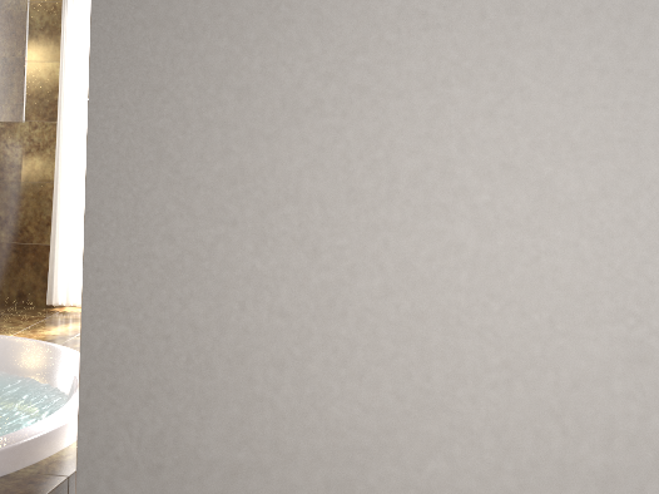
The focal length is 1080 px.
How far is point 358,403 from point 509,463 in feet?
1.00

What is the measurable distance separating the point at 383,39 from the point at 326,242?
1.39ft

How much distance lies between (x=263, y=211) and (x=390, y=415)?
1.51 feet

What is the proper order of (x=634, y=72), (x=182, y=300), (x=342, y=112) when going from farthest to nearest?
(x=182, y=300), (x=342, y=112), (x=634, y=72)

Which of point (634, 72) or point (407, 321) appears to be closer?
point (634, 72)

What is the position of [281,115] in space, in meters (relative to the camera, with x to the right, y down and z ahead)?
(-0.10, -0.26, 2.27)

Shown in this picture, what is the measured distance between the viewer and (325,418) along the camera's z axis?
2.35 metres

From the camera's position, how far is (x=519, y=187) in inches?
85.7

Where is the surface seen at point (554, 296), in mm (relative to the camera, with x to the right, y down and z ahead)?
(431, 89, 2198)

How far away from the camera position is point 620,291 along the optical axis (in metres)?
2.17

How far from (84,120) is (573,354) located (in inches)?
189

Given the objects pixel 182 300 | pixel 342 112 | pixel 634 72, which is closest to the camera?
pixel 634 72

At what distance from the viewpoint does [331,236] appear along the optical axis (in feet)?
7.50

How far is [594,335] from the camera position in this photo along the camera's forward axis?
2.19m

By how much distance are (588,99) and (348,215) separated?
532mm

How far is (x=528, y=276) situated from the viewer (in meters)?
2.20

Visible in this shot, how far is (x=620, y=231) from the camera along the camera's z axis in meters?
2.14

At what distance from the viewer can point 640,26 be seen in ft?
6.77

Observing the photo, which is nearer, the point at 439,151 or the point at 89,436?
the point at 439,151

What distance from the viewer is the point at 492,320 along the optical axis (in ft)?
7.34

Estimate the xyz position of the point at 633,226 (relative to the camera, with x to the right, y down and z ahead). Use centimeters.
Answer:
(58, -4, 214)

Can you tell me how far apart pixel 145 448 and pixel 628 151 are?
1.16 metres

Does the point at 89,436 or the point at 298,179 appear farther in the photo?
the point at 89,436
